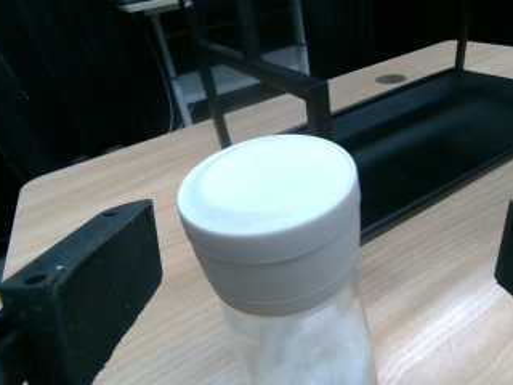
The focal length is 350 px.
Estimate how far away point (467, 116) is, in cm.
40.2
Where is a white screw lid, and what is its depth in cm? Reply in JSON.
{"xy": [268, 196], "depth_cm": 10.1}
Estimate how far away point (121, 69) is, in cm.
177.2
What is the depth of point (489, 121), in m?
0.385
